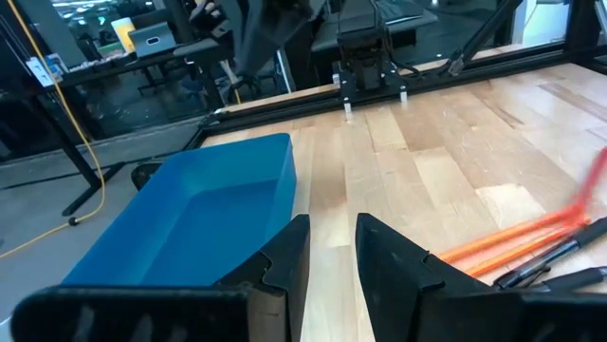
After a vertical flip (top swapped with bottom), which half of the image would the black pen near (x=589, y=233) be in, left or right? right
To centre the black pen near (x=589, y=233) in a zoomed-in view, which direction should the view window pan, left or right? right
